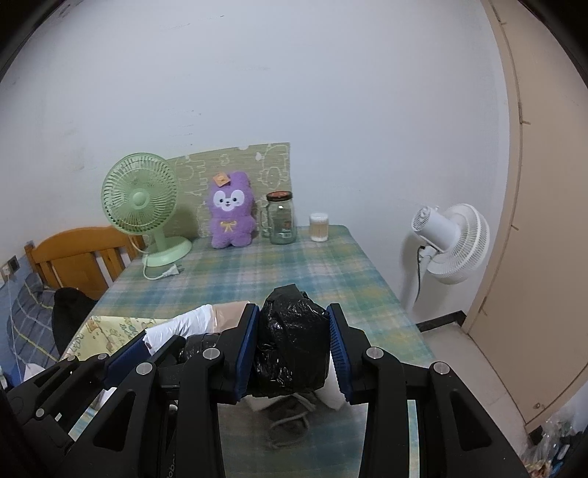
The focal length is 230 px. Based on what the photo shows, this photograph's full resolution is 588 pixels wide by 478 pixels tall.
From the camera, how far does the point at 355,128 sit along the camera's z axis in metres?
0.613

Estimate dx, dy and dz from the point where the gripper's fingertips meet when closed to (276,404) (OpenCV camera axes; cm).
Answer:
(-1.9, 13.5, 8.7)

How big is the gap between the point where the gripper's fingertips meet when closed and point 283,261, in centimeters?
42.8

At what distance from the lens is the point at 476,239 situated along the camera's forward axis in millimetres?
507

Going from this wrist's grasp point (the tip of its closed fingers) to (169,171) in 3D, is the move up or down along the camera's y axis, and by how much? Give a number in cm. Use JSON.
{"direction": "up", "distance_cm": 24.0}

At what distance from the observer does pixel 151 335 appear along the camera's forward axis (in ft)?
0.400

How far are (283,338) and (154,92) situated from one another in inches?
31.27

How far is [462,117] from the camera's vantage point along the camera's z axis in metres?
0.583

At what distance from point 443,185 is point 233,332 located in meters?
0.931

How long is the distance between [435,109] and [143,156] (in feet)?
3.076

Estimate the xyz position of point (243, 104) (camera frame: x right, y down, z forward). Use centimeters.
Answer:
(-14.4, -43.9, 55.1)

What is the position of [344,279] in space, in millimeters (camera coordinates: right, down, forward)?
(111, 55, 475)

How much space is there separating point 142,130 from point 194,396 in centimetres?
79.6

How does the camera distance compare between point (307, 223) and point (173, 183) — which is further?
point (307, 223)

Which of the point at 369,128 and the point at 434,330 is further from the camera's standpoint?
the point at 434,330

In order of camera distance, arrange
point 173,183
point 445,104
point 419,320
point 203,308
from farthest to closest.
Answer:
point 419,320 > point 445,104 > point 173,183 > point 203,308

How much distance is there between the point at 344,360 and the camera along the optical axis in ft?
0.244

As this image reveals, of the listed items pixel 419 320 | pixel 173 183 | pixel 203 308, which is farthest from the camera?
pixel 419 320

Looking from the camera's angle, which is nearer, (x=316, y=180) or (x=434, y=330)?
(x=316, y=180)

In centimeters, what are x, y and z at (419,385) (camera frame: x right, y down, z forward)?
(4.5, 4.7, 6.1)

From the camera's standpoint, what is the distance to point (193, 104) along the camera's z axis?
52.7 cm

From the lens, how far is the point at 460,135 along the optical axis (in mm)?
620

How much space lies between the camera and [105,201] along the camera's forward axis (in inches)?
16.08

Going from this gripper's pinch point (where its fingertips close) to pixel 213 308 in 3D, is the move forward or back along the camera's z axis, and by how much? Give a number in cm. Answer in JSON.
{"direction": "forward", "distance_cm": 2.9}

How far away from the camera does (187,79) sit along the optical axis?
1.581 feet

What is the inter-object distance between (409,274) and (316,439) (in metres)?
0.862

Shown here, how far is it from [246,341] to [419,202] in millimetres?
857
